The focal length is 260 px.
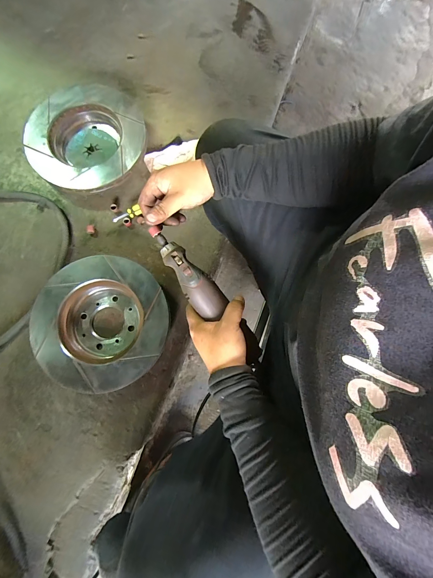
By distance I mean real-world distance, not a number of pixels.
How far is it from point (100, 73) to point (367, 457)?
2.998ft

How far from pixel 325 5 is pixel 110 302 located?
1.377 m

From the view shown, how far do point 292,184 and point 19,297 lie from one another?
0.582 meters

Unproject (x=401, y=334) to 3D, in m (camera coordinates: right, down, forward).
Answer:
(0.113, 0.028, 0.160)

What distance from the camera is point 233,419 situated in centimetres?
28.5

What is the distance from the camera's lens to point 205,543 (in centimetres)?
26.4

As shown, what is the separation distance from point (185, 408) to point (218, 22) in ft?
3.416

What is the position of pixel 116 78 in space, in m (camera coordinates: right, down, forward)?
(-0.252, -0.534, 0.664)

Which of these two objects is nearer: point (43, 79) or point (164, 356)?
point (164, 356)

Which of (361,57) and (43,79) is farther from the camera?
(361,57)

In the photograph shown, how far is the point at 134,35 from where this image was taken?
2.249 feet

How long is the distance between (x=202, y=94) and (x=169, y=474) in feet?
2.574

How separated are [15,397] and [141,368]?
260 mm

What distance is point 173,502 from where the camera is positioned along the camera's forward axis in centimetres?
29.0

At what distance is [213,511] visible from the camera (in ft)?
0.938

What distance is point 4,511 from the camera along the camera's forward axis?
0.458 meters

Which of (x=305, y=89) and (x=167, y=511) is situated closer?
(x=167, y=511)

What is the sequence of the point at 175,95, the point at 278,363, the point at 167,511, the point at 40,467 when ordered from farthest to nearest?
the point at 175,95 > the point at 40,467 > the point at 278,363 > the point at 167,511

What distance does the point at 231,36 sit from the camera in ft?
2.262

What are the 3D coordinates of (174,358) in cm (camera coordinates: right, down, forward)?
(-8.7, 14.2, 53.7)

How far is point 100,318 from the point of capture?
538mm

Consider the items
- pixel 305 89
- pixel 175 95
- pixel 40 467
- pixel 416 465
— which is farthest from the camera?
pixel 305 89

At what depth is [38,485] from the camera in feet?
1.556
